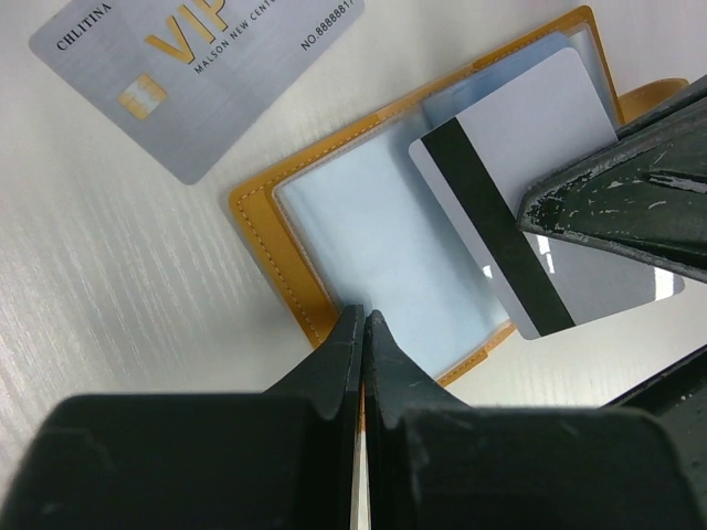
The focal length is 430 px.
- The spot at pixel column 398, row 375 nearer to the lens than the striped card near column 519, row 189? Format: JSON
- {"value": true}
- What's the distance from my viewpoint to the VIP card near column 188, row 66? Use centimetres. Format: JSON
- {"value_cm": 12.6}
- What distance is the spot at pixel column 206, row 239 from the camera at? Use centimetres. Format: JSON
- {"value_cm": 13.4}
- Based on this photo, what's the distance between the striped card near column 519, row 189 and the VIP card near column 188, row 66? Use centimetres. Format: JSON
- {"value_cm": 10.8}
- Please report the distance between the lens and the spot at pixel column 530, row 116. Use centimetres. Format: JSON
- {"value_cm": 12.7}
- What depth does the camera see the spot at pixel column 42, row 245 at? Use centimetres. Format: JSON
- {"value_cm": 11.8}
